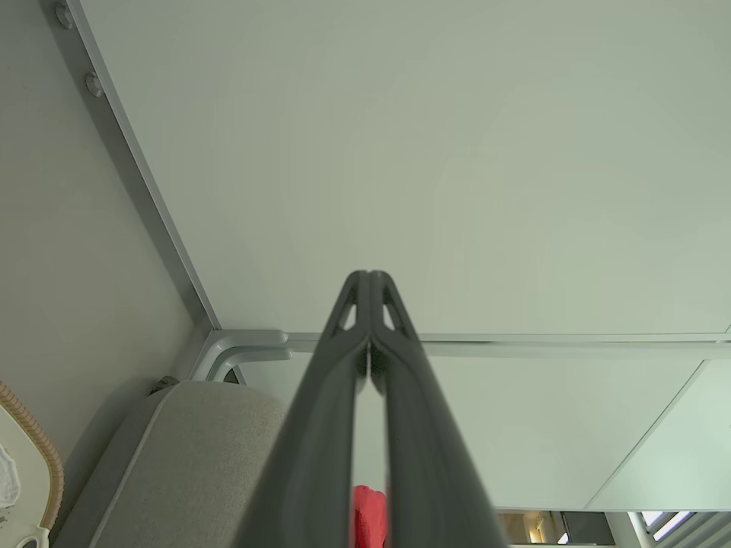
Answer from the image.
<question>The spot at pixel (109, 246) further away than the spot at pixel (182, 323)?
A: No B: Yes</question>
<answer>A: No</answer>
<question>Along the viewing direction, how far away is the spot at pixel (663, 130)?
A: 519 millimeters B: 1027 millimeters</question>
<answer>A: 519 millimeters</answer>
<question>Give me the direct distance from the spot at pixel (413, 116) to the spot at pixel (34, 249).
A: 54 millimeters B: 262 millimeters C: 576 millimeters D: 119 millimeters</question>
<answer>C: 576 millimeters</answer>
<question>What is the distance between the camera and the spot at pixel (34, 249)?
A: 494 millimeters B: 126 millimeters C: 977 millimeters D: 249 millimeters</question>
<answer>A: 494 millimeters</answer>
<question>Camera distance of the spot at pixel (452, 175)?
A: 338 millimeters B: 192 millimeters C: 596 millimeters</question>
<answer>C: 596 millimeters</answer>
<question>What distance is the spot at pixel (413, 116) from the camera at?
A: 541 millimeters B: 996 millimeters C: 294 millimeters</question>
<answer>A: 541 millimeters</answer>
